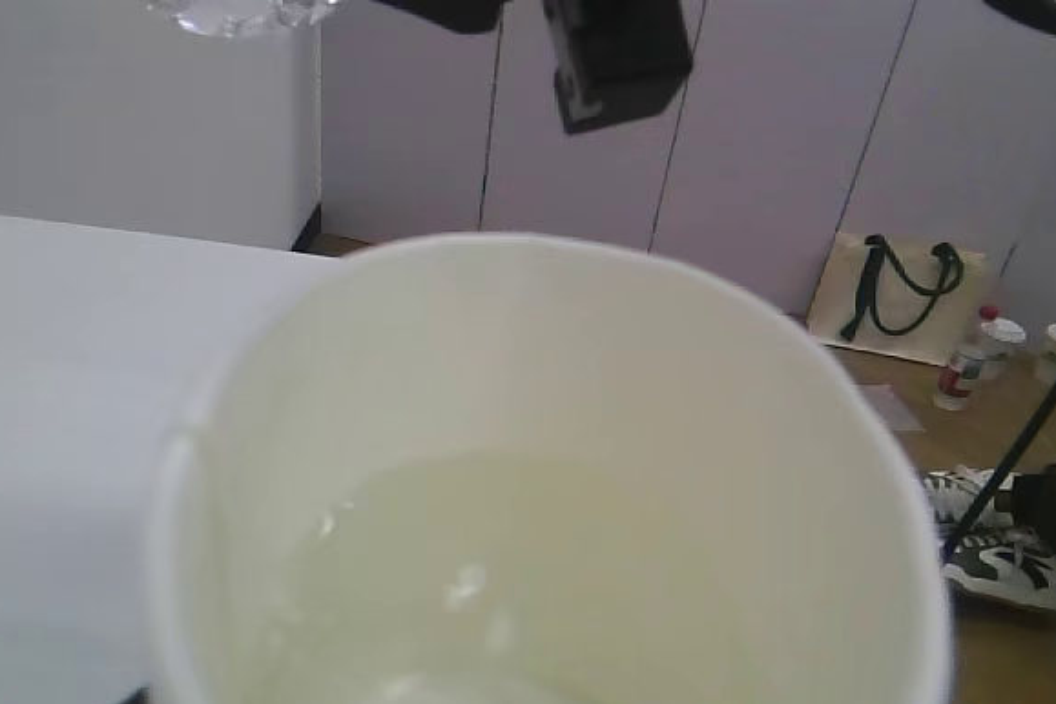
Q: the bag how wide
In feet, please.
A: Around 1.2ft.
Q: how far between the bottle at (x=962, y=372) and the bag at (x=905, y=300)
In feet, please.
A: Around 0.7ft.
